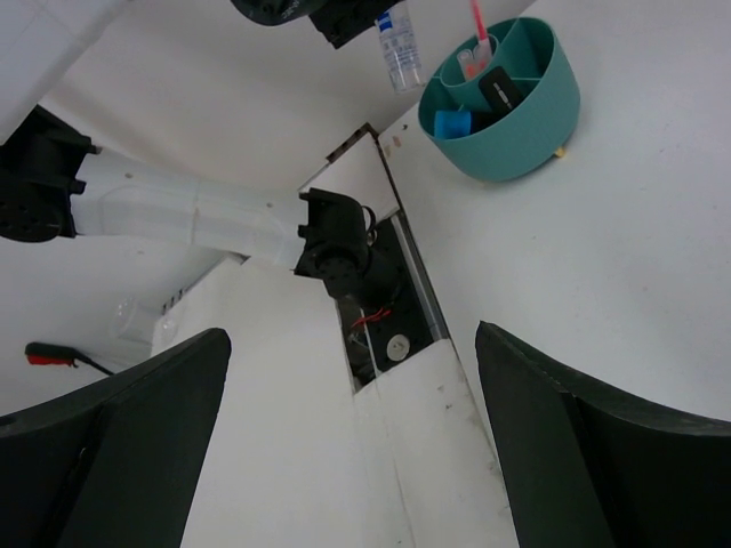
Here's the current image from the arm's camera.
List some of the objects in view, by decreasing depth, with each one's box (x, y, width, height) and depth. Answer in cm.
clear plastic cup: [110, 297, 51, 48], 81.5 cm
teal desk organizer: [418, 18, 162, 164], 46.3 cm
blue cylindrical object: [434, 111, 64, 28], 42.9 cm
black rectangular object: [479, 66, 45, 49], 38.2 cm

